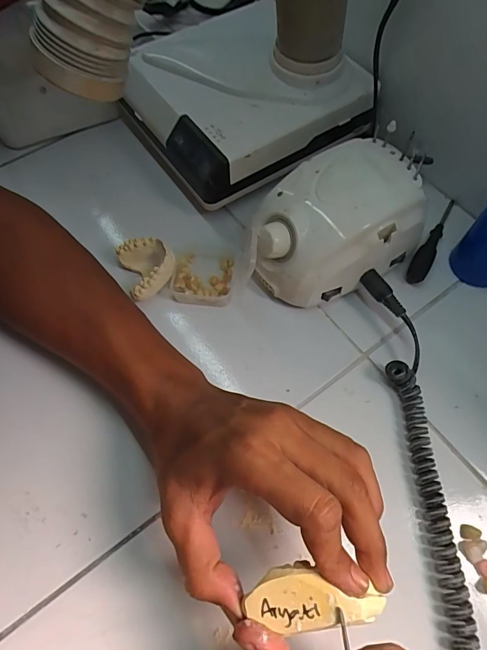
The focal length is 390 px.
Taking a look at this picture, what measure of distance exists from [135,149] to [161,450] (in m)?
0.324

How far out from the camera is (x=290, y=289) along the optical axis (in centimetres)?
33.0

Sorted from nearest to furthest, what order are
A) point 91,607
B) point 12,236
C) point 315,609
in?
point 315,609, point 91,607, point 12,236

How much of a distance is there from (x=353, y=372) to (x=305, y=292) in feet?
0.257

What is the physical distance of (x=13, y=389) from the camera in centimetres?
31.2

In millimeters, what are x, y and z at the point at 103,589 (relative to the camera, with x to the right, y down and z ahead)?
(-94, 177, 264)

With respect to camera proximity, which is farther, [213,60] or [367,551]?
[213,60]

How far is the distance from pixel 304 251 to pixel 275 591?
0.226m

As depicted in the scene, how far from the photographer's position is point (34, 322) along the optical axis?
30.4 centimetres

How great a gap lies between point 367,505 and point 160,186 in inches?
14.34

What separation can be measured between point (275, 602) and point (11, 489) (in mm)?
207

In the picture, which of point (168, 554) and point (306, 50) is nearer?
point (168, 554)

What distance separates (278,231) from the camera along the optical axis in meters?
0.313

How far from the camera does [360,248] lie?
308 mm

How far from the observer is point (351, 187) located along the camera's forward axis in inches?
11.99

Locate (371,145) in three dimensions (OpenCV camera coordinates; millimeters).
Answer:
(107, -150, 328)

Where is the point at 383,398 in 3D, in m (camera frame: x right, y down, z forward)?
(0.114, 0.060, 0.320)

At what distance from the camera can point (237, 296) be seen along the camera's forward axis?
0.350m

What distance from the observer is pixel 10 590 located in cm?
26.3

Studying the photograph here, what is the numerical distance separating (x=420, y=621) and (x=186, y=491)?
179mm

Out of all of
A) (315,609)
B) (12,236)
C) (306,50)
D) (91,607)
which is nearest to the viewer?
(315,609)

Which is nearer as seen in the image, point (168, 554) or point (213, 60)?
point (168, 554)

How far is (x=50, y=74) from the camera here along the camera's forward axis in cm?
23.9
